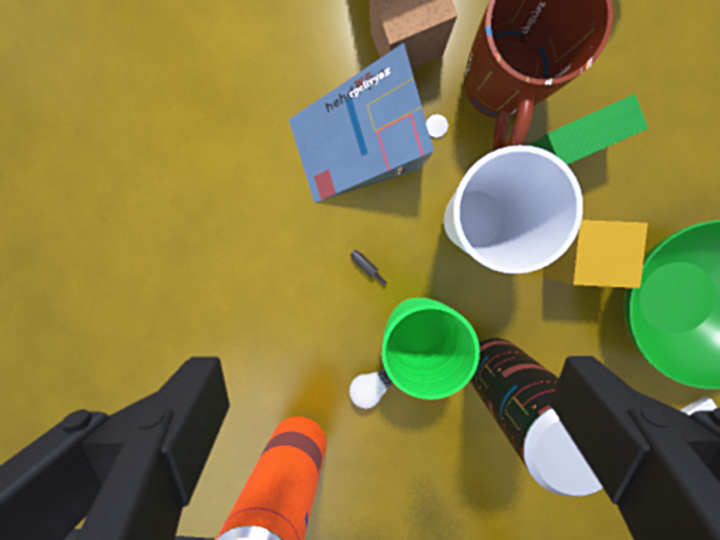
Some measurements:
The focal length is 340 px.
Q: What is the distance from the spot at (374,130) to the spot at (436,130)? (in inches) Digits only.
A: 2.6
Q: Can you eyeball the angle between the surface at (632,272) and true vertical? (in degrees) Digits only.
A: 90
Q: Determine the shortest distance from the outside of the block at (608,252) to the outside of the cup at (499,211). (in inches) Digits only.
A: 1.2
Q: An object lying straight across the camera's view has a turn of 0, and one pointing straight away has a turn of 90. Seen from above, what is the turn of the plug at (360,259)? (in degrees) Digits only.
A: 44
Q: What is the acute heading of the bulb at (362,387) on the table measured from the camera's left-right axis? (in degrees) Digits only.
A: 34
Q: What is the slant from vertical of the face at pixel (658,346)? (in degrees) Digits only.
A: 53
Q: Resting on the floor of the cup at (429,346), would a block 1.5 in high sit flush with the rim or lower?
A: yes
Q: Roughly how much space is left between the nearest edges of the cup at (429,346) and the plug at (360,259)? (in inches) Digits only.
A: 0.8
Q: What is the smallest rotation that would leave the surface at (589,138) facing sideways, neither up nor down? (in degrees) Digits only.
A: 90
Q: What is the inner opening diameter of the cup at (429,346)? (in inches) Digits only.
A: 2.4
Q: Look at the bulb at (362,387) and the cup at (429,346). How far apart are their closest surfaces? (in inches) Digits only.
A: 0.4
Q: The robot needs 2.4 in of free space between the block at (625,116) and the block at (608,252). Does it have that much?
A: no
